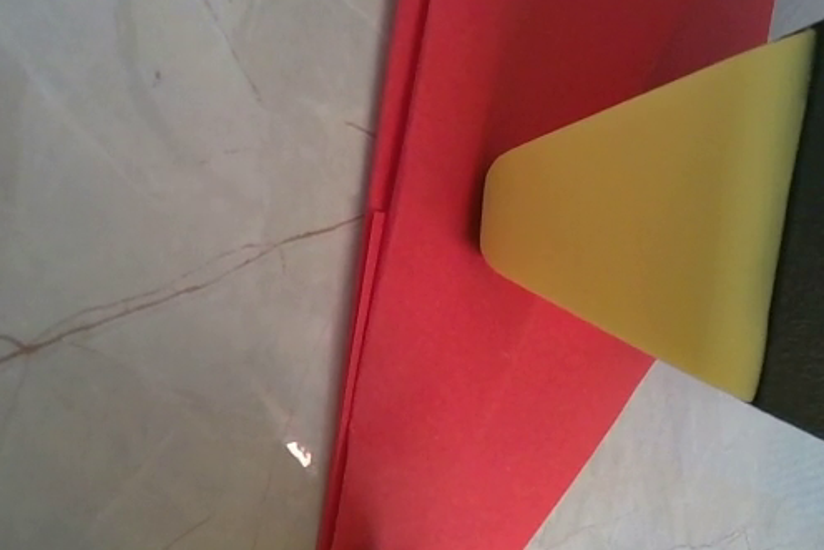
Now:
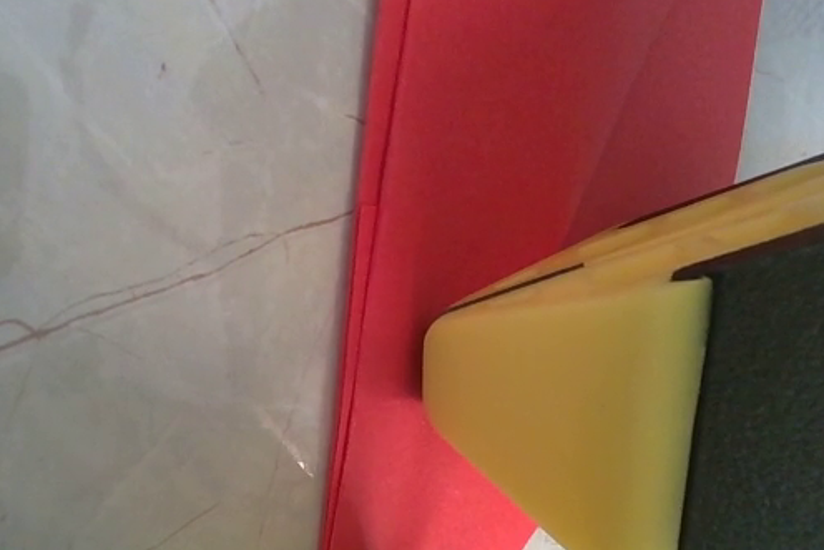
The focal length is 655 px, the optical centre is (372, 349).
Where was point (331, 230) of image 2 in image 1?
[330, 239]
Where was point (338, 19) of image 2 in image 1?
[338, 23]
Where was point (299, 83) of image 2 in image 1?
[298, 90]
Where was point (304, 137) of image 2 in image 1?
[303, 145]
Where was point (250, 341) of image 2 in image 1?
[245, 353]
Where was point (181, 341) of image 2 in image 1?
[176, 354]
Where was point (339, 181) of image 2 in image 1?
[338, 190]
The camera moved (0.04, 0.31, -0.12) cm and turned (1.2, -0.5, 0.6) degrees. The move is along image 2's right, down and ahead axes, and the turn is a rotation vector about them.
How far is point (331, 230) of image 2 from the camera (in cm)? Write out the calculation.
Match in image 1: (330, 239)
Lens distortion: small
Without the rotation = (330, 239) rotated by (-1.2, 0.5, -0.6) degrees = (335, 254)
Parallax in y = 254 - 230 = 24 px
Pixels from centre = 254 - 349 = -95 px
Depth = (focal length × move down - pixels from centre × move ahead) / parallax = (655 × 0.31 - (-95) × (-0.12)) / 24 = (203.05 - 11.4) / 24 = 191.65 / 24 = 8.0 cm
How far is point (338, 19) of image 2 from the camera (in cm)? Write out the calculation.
Match in image 1: (338, 23)
Lens distortion: small
Without the rotation = (338, 23) rotated by (-1.2, 0.5, -0.6) degrees = (341, 40)
Parallax in y = 40 - 19 = 21 px
Pixels from centre = 40 - 349 = -309 px
Depth = (focal length × move down - pixels from centre × move ahead) / parallax = (655 × 0.31 - (-309) × (-0.12)) / 21 = (203.05 - 37.08) / 21 = 165.97 / 21 = 7.9 cm
